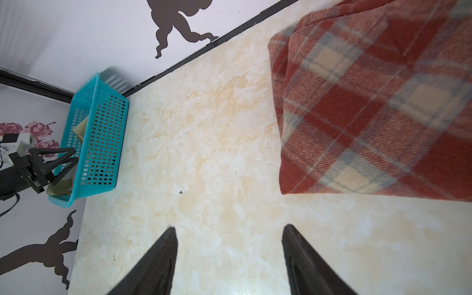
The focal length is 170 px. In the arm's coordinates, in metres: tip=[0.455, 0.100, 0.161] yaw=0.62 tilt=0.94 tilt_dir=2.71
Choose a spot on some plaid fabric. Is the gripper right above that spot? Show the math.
Plaid fabric: pixel (371, 65)
Where the gripper would land: (297, 218)
Error right in the image ≈ 0.098 m
Error up in the image ≈ 0.145 m
Image right, in the arm's axes = (cos(yaw), sin(yaw)) = (cos(0.62), sin(0.62)) = (0.814, 0.581)
Image up, in the arm's axes = (-sin(yaw), cos(yaw)) = (-0.581, 0.814)
Move = error right × image right + error up × image up = 0.098 × (0.814, 0.581) + 0.145 × (-0.581, 0.814) = (-0.004, 0.175) m
Goal = tip + move = (0.455, 0.100) + (-0.004, 0.175) = (0.451, 0.275) m
Length of the move = √((-0.004)² + 0.175²) = 0.175 m
Lined up (within 0.02 m)? 0.175 ≥ 0.02, so no
